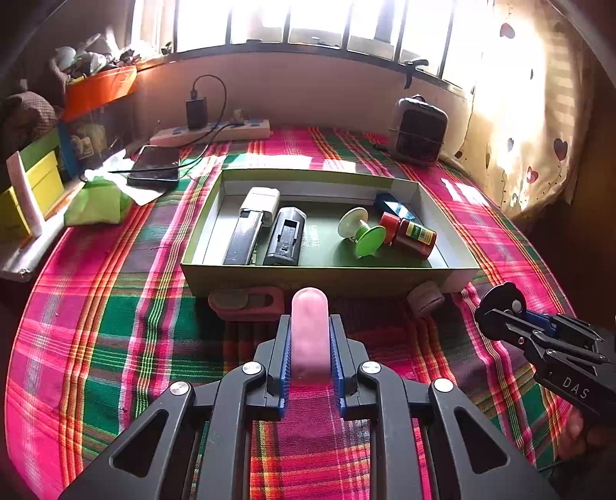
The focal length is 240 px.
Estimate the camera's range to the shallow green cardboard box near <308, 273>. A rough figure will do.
6 in
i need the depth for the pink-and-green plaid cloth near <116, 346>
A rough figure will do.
5 in
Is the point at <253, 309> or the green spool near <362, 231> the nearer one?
the point at <253, 309>
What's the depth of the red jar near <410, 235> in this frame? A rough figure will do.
8 in
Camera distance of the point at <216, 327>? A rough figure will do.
6 in
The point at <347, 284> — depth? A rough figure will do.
6 in
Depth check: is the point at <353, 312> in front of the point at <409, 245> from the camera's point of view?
yes
